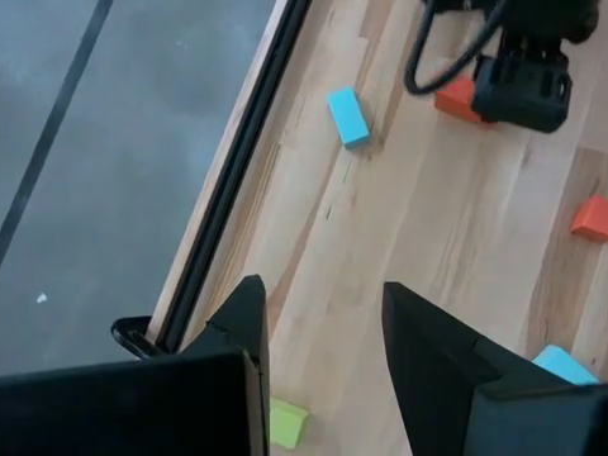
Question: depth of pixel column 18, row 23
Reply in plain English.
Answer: Pixel column 18, row 23 is at a depth of 189.7 cm.

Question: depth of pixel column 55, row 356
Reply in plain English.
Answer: Pixel column 55, row 356 is at a depth of 150.7 cm.

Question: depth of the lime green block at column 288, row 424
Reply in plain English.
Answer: The lime green block at column 288, row 424 is at a depth of 37.7 cm.

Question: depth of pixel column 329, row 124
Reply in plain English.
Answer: Pixel column 329, row 124 is at a depth of 44.7 cm.

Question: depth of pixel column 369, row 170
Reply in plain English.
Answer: Pixel column 369, row 170 is at a depth of 42.6 cm.

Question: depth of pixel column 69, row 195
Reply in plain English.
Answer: Pixel column 69, row 195 is at a depth of 163.1 cm.

